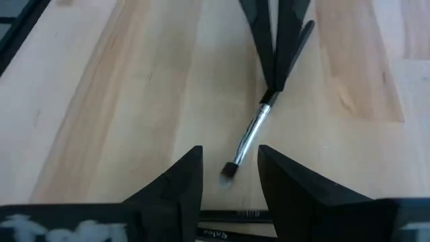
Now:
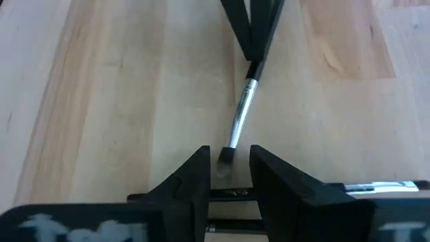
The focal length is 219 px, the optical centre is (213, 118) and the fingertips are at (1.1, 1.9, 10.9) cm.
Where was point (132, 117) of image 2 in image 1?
[155, 128]
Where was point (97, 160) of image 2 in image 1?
[117, 165]
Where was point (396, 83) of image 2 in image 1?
[404, 127]
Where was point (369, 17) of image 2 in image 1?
[382, 64]
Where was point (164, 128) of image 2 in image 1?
[184, 142]
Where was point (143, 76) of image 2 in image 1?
[169, 91]
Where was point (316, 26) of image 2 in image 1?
[334, 68]
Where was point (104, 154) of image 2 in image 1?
[125, 161]
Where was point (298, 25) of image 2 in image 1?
[317, 65]
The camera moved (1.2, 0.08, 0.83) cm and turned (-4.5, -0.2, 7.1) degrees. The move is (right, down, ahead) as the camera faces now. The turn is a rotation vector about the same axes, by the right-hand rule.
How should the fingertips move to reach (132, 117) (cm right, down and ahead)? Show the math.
Same point in image 1: (155, 128)
Lens distortion: small
With the camera's turn undone = (155, 128) rotated by (4.5, 0.2, -7.1) degrees = (157, 118)
Disparity in x = 157 − 132 = 25 px
Pixels from centre = 157 − 213 = -56 px
Depth = (focal length × move right − pixels from centre × move ahead) / disparity = (219 × 1.2 − (-56) × 0.83) / 25 = (262.8 − (-46.48)) / 25 = 309.28 / 25 = 12.4 cm
Right of the camera = (x − centre x) × depth / focal length = (132 − 213) × 12.4 / 219 = -4.6 cm
Down from the camera = (y − centre y) × depth / focal length = (117 − 118) × 12.4 / 219 = -0.1 cm
From the fingertips = (right, down, depth) − fingertips = (-4.6, -0.1, 12.4) − (1.1, 1.9, 10.9) = (-5.7, -2.0, 1.5) cm
Between the fingers? no
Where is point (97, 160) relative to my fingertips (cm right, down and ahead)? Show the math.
Same point in image 1: (117, 165)
Lens distortion: small
With the camera's turn undone = (117, 165) rotated by (4.5, 0.2, -7.1) degrees = (125, 158)
Disparity in x = 125 − 97 = 28 px
Pixels from centre = 125 − 213 = -88 px
Depth = (focal length × move right − pixels from centre × move ahead) / disparity = (219 × 1.2 − (-88) × 0.83) / 28 = (262.8 − (-73.04)) / 28 = 335.84 / 28 = 12.0 cm
Right of the camera = (x − centre x) × depth / focal length = (97 − 213) × 12.0 / 219 = -6.4 cm
Down from the camera = (y − centre y) × depth / focal length = (160 − 118) × 12.0 / 219 = 2.3 cm
From the fingertips = (right, down, depth) − fingertips = (-6.4, 2.3, 12.0) − (1.1, 1.9, 10.9) = (-7.5, 0.4, 1.1) cm
Between the fingers? no
